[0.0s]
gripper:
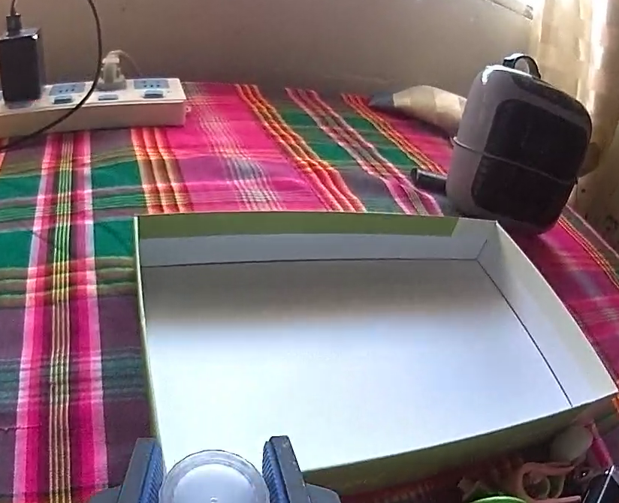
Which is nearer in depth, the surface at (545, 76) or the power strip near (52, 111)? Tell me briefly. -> Looks like the power strip near (52, 111).
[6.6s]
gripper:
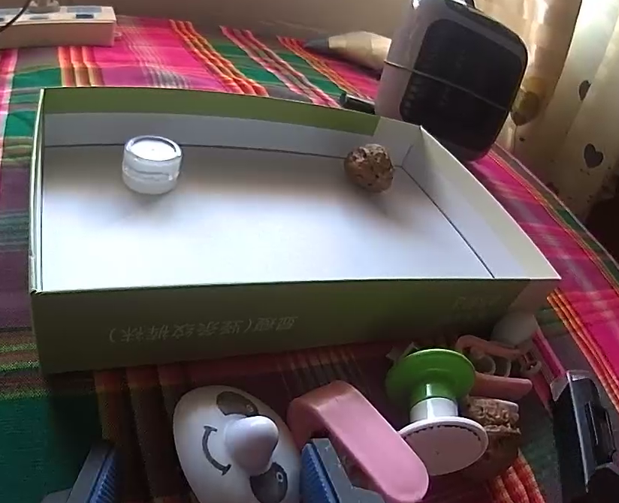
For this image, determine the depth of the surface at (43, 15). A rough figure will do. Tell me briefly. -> Roughly 0.33 m from the viewpoint.
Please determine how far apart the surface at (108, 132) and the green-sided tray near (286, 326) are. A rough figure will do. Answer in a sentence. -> The distance is about 0.15 m.
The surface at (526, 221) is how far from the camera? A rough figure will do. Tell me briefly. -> Close to 0.37 m.
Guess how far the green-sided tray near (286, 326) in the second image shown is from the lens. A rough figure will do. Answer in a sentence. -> It's roughly 0.15 m from the lens.
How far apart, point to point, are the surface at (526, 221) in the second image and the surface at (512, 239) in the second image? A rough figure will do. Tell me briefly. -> ~0.14 m
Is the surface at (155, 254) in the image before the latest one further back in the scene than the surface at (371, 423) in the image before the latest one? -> Yep
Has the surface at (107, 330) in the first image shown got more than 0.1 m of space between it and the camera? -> Yep
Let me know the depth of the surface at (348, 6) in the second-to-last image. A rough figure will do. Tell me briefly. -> Approximately 0.58 m.
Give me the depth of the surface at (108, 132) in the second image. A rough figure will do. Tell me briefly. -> Around 0.22 m.
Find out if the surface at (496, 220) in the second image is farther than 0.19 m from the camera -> Yep
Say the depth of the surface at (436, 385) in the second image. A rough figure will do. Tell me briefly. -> 0.15 m from the camera.
